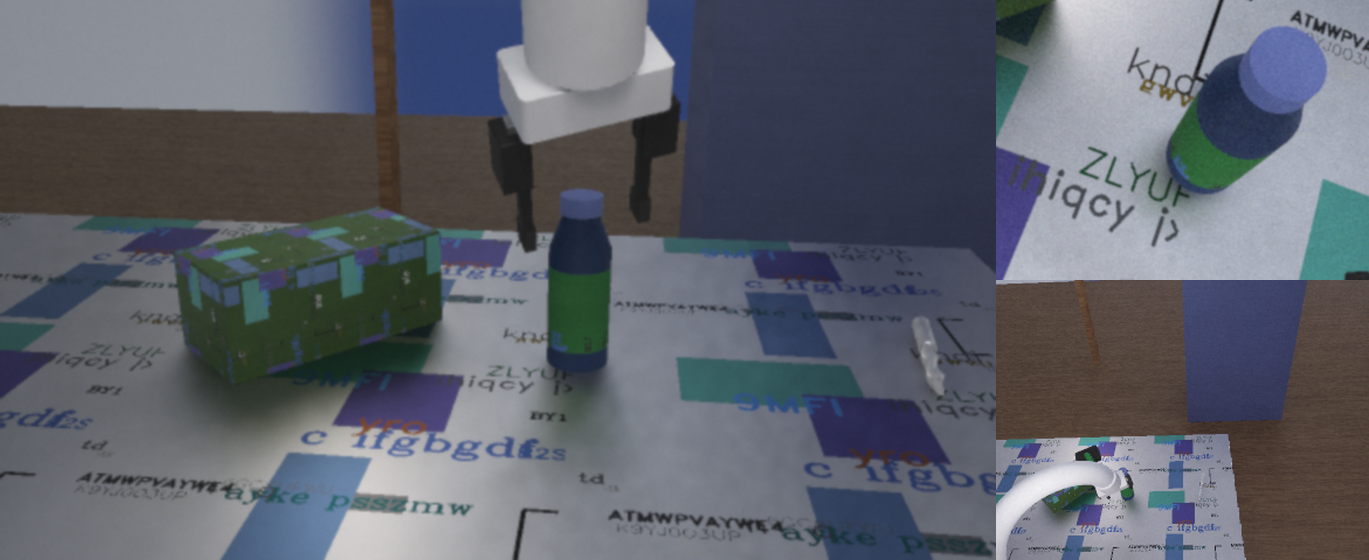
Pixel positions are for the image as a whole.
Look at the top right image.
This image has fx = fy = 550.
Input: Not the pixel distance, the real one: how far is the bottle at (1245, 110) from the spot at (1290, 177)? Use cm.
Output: About 12.4 cm.
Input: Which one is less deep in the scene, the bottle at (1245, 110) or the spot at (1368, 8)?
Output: The bottle at (1245, 110).
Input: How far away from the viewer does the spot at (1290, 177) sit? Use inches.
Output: About 12.9 in.
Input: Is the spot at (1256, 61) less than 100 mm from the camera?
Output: No.
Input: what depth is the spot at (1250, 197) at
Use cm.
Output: About 31.8 cm.
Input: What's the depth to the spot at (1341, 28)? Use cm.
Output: About 36.7 cm.
